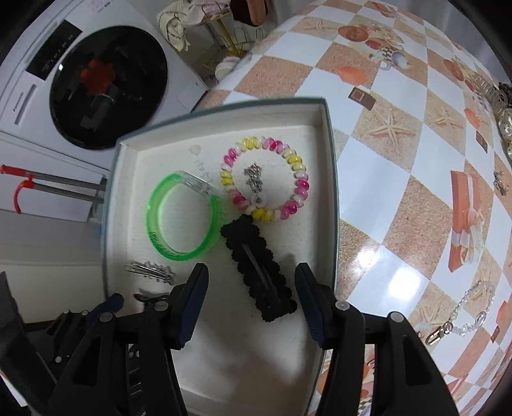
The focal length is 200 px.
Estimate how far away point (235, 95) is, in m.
0.17
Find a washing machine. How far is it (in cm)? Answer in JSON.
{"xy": [116, 91], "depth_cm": 46.5}
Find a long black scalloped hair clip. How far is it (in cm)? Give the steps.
Position in the image: (258, 268)
Opposite edges: (236, 219), (281, 316)
Span in pixels = sqrt((281 - 236)**2 + (316 - 219)**2) = 107 px
Physical span ~ 7.8 cm
Depth = focal length * physical span / span in pixels = 200 * 7.8 / 107 = 14.6 cm
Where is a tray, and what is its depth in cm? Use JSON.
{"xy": [240, 364], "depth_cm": 14.0}
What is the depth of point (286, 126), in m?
0.15
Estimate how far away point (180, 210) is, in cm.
17.0
